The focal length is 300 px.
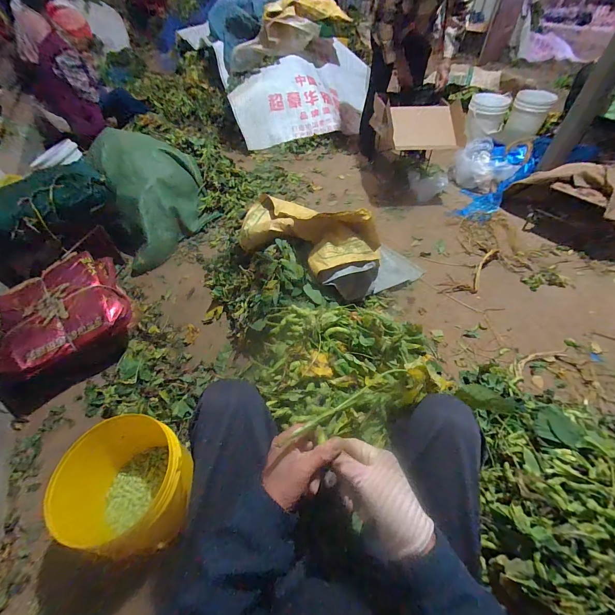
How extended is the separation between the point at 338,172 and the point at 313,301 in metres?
1.408

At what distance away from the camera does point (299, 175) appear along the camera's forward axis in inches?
79.29

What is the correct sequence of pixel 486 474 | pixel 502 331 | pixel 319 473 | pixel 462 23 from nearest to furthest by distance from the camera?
pixel 319 473
pixel 486 474
pixel 502 331
pixel 462 23

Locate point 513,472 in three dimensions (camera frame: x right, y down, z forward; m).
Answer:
(0.510, 0.410, 0.732)

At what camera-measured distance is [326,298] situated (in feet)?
3.420

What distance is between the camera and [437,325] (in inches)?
47.16

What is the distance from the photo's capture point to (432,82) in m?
1.877

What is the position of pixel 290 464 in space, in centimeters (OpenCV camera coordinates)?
(-2.2, 20.5, 38.6)

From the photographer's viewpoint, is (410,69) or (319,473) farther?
(410,69)

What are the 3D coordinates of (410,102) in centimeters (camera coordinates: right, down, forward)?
(68.1, -135.0, 195.0)

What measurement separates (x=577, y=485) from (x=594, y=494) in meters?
0.027

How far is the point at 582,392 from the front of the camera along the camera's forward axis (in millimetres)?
1025

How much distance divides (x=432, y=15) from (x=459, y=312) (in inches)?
69.43

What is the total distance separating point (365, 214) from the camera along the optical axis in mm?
1037

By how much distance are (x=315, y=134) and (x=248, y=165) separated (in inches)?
25.87

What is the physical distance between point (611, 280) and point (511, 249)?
0.452 m

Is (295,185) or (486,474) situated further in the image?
(295,185)

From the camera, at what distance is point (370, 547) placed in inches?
15.77

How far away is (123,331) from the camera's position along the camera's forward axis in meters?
1.135

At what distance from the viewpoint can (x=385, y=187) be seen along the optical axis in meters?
1.928

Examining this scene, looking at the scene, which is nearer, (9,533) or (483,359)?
(9,533)

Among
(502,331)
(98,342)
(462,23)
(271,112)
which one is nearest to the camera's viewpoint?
(98,342)

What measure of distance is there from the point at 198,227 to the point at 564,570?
1.782 m
